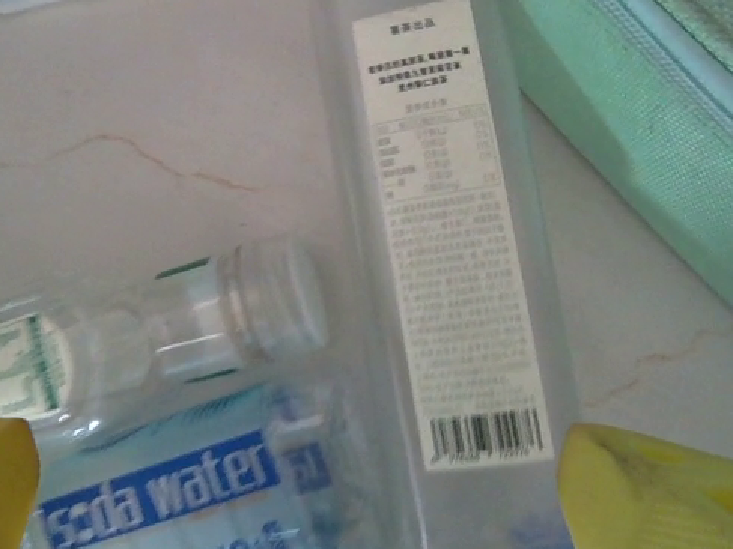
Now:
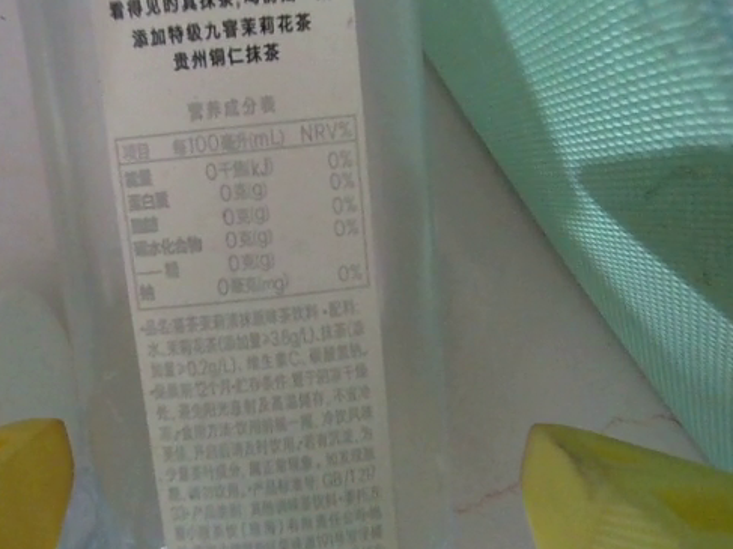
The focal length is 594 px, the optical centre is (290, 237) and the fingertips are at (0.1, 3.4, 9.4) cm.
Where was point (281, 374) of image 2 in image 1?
[459, 230]
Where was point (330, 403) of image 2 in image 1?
[485, 245]
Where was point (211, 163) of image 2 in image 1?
[418, 130]
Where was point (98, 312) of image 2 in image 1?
[364, 211]
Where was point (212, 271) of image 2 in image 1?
[421, 181]
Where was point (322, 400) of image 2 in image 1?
[481, 243]
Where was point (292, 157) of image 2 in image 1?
[456, 124]
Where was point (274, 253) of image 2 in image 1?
[451, 170]
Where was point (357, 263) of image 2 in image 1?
[493, 172]
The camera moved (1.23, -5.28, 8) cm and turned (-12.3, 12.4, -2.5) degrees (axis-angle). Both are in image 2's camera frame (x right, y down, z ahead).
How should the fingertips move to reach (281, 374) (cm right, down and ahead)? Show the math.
Match in image 1: (459, 230)
Lens distortion: small
Corrected for the turn = (459, 230) rotated by (12.3, -12.4, 2.5) degrees = (331, 107)
Disparity in y = 107 - 374 = -267 px
Pixels from centre = 107 - 237 = -130 px
Depth = (focal length × move down - pixels from centre × move ahead) / disparity = (594 × (-5.28) - (-130) × 8) / (-267) = (-3136.32 - (-1040)) / (-267) = -2096.32 / (-267) = 7.9 cm
Right of the camera = (x - centre x) × depth / focal length = (281 - 290) × 7.9 / 594 = -0.1 cm
Down from the camera = (y - centre y) × depth / focal length = (374 - 237) × 7.9 / 594 = 1.8 cm
From the fingertips = (right, down, depth) - fingertips = (-0.1, 1.8, 7.9) - (0.1, 3.4, 9.4) = (-0.2, -1.6, -1.5) cm
If I closed now, would that point be between the fingertips? no
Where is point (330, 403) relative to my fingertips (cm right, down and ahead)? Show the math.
Match in image 1: (485, 245)
Lens distortion: small
Corrected for the turn = (485, 245) rotated by (12.3, -12.4, 2.5) degrees = (354, 124)
Disparity in y = 124 - 403 = -279 px
Pixels from centre = 124 - 237 = -113 px
Depth = (focal length × move down - pixels from centre × move ahead) / disparity = (594 × (-5.28) - (-113) × 8) / (-279) = (-3136.32 - (-904)) / (-279) = -2232.32 / (-279) = 8.0 cm
Right of the camera = (x - centre x) × depth / focal length = (330 - 290) × 8.0 / 594 = 0.5 cm
Down from the camera = (y - centre y) × depth / focal length = (403 - 237) × 8.0 / 594 = 2.2 cm
From the fingertips = (right, down, depth) - fingertips = (0.5, 2.2, 8.0) - (0.1, 3.4, 9.4) = (0.4, -1.2, -1.4) cm
If I closed now, would that point be between the fingertips? maybe
